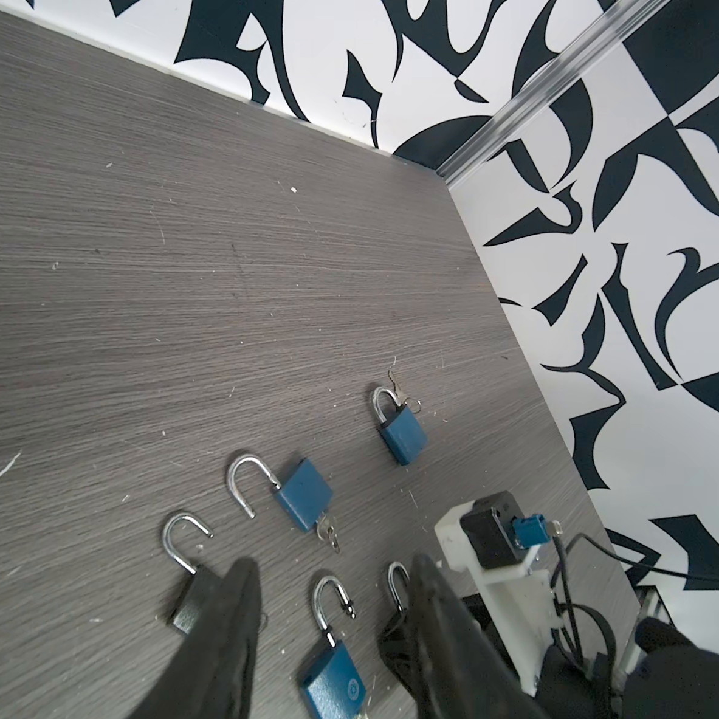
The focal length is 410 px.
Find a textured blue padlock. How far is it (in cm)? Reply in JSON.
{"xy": [402, 431], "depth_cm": 39.3}
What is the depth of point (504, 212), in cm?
74.6
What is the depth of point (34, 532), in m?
0.21
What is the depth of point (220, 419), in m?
0.30
